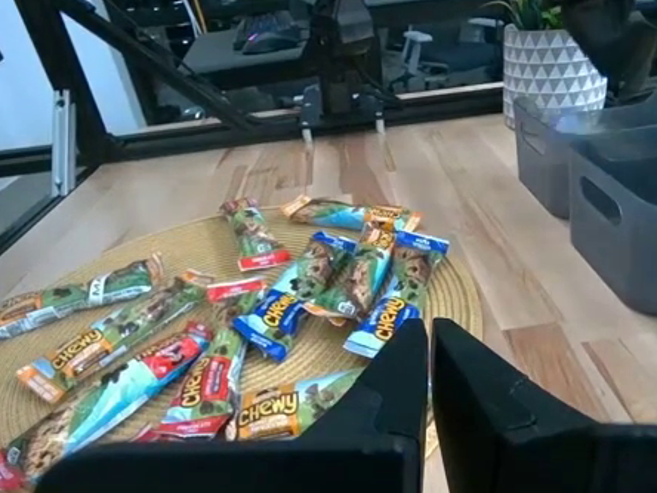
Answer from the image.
If I'm looking through this camera, how far away is the spot at [422, 46]? About 3015 mm.
If I'm looking through this camera, how far away is the spot at [406, 12]? About 1036 mm.
If I'm looking through this camera, how far away is the spot at [355, 37]? About 634 mm.
If I'm looking through this camera, how far away is the spot at [398, 320]? About 300 mm.
If I'm looking through this camera, how far away is the spot at [122, 28]? About 691 mm.
If I'm looking through this camera, how far away is the spot at [466, 56]? About 2932 mm.
Camera distance of the spot at [42, 381]? I'd say 320 mm.
